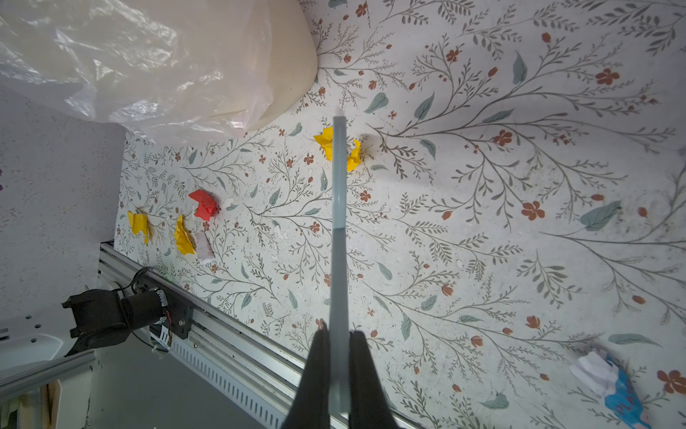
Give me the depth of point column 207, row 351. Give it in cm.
Estimated at 45.5 centimetres.
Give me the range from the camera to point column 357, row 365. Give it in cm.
It's about 7.3 centimetres away.
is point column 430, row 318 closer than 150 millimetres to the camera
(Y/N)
N.
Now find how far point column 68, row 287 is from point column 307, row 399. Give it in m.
I'd say 0.902 metres.
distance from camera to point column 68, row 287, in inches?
Looks like 24.3 inches.
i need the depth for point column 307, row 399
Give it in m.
That's 0.062 metres.
